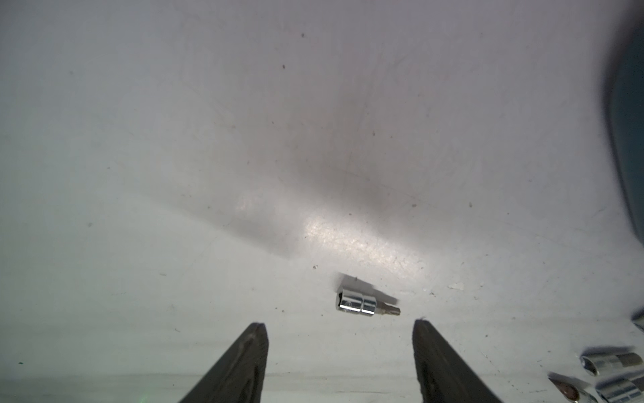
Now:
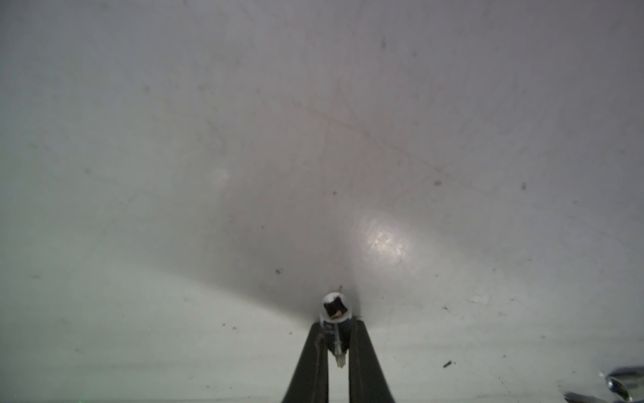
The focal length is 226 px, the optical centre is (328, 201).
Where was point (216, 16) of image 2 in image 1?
[288, 129]
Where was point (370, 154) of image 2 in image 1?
[371, 191]
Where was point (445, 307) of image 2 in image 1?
[432, 293]
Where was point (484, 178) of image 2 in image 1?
[442, 202]
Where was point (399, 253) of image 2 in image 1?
[394, 252]
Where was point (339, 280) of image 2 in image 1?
[355, 272]
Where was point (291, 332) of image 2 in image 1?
[322, 314]
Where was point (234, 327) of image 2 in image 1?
[282, 310]
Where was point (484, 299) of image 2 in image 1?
[460, 286]
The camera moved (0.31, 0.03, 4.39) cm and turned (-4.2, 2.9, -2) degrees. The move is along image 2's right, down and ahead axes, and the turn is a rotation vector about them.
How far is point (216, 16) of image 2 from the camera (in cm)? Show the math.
Same point in image 1: (288, 129)
Lens distortion: small, but non-square pixels can throw off triangulation
Estimated depth ≈ 4.7 cm
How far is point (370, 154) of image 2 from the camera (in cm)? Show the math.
Same point in image 1: (371, 191)
Lens distortion: small
Corrected for the turn = (371, 191) rotated by (4.2, -2.9, 2) degrees = (360, 176)
Shift in y = 176 - 154 = 22 px
Pixels from centre = 176 - 201 = -25 px
Depth = (focal length · move down - pixels from centre · move ahead) / shift = (226 · 0.03 - (-25) · 4.39) / 22 = (6.78 - (-109.75)) / 22 = 116.53 / 22 = 5.3 cm
